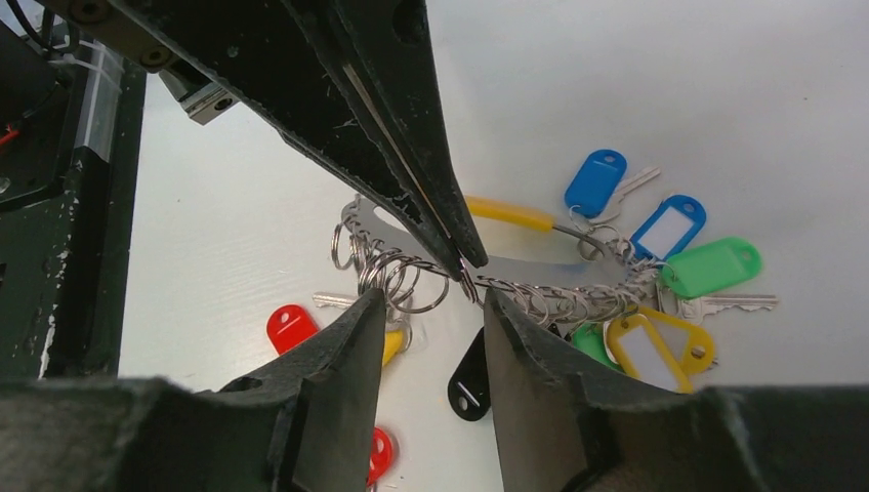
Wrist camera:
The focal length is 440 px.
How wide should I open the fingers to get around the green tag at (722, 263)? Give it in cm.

Approx. 2.3 centimetres

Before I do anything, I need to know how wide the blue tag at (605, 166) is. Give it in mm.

Approx. 21 millimetres

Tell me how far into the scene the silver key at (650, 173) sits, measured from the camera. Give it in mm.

Approx. 243 millimetres

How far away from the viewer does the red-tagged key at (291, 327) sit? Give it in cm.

Approx. 22.5 centimetres

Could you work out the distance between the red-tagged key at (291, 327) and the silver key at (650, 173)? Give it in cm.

Approx. 21.0 centimetres

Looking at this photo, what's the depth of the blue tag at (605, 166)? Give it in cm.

Approx. 24.0 centimetres

